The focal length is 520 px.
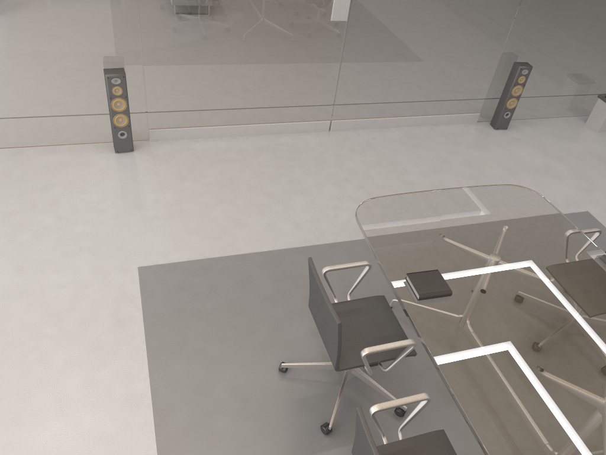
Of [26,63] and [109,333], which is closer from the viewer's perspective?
[109,333]

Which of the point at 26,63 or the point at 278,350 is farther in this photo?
the point at 26,63

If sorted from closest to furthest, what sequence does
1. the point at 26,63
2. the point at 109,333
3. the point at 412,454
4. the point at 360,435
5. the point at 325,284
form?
the point at 360,435 < the point at 412,454 < the point at 109,333 < the point at 325,284 < the point at 26,63

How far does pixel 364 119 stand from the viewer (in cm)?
520

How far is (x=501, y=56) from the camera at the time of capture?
5.23 m

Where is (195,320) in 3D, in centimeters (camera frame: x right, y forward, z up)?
(-66, 320, -57)

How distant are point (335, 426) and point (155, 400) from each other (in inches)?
38.0

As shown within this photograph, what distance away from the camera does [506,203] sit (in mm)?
3278

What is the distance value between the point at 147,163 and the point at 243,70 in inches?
44.8

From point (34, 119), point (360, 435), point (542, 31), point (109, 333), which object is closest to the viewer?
point (360, 435)

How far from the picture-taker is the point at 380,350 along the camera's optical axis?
2394 mm

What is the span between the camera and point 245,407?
9.19 feet

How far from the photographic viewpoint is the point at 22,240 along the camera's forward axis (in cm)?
356

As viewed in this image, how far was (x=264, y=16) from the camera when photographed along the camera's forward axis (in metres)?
4.25

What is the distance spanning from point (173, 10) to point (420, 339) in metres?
3.10

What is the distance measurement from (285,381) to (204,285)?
0.87 metres

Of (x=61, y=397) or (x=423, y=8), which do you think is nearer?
(x=61, y=397)

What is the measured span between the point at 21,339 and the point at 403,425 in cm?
214

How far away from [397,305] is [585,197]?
8.12 ft

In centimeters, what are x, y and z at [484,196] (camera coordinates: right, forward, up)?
(114, 330, 19)

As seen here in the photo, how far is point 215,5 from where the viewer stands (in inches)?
161

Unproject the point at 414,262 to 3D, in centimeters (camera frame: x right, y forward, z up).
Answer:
(59, 276, -18)

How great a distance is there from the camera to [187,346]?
3.05 meters
